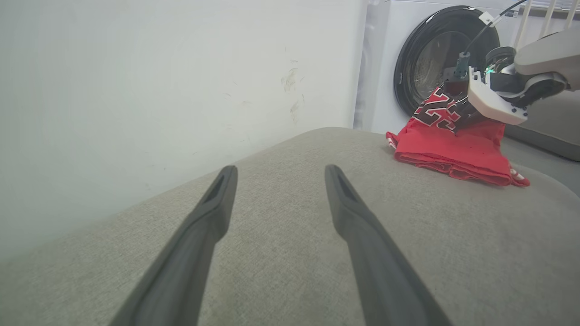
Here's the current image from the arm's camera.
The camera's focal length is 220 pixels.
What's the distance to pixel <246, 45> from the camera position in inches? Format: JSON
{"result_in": 21}
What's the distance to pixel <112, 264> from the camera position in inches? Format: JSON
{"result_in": 7}
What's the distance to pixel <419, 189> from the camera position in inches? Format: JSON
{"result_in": 12}
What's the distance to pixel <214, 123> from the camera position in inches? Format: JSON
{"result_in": 20}
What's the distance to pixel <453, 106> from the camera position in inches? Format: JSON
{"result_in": 14}
